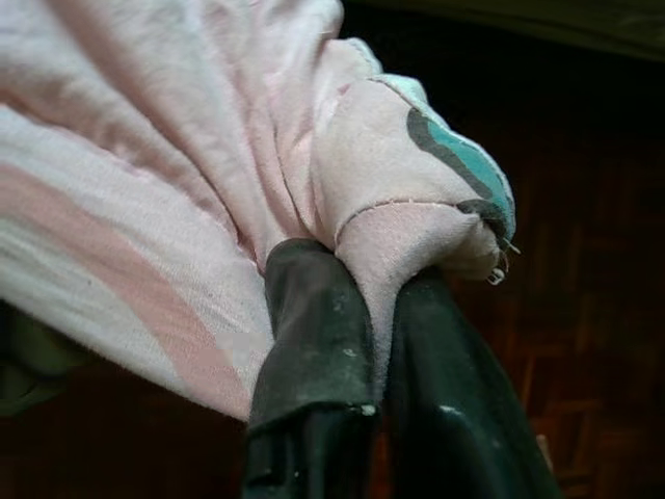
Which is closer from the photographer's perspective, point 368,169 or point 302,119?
point 368,169

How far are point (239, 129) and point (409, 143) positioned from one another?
5.1 cm

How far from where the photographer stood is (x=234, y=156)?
0.11 m

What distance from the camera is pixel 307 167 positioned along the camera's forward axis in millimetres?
102

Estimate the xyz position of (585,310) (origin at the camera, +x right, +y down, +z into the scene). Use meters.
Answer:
(0.539, 0.136, 0.864)

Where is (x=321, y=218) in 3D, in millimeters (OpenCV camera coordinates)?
(-2, -6, 92)

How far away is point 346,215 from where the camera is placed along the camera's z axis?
7.8cm

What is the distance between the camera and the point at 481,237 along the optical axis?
6.9 centimetres

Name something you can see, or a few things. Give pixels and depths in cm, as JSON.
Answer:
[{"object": "pink cartoon quilt", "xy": [311, 156], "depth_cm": 10.2}]

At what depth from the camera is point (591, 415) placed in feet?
3.01

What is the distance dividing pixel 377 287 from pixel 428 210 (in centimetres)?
1.6

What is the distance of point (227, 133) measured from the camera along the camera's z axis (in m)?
0.11

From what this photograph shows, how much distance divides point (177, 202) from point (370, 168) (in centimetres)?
5.2

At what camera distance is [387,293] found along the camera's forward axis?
0.210ft

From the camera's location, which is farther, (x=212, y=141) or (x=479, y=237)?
(x=212, y=141)

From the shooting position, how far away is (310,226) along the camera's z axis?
95 millimetres
